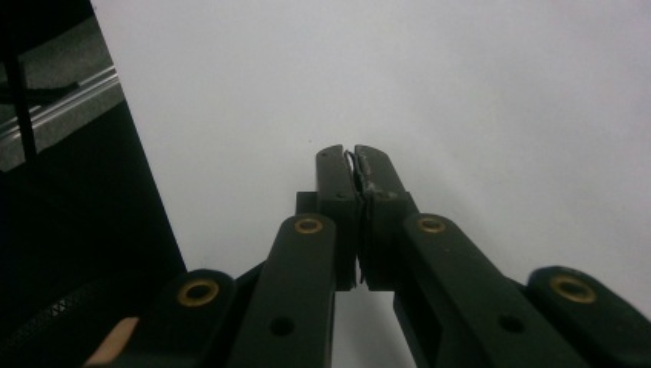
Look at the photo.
[request] I need to know: is the spot at (x=181, y=51) over 9.5 centimetres from the camera? Reply YES or NO.
[reply] YES
[request] In this image, which is closer: the spot at (x=383, y=322) or the spot at (x=220, y=132)?
[reply] The spot at (x=383, y=322)
[request] How far does the camera sit from the spot at (x=206, y=226)? Roughly is fine. Write numbers in words.
[reply] Fourteen centimetres
[request] Tell me if the spot at (x=333, y=103) is nearer to the camera than 6.5 centimetres. Reply YES or NO.
[reply] NO
[request] Need depth of the spot at (x=470, y=89) from the camera. Roughly is fine. Write numbers in words.
[reply] Fourteen centimetres
[request] Range to the spot at (x=442, y=59)? Roughly is fine. Write numbers in words.
[reply] Fifteen centimetres
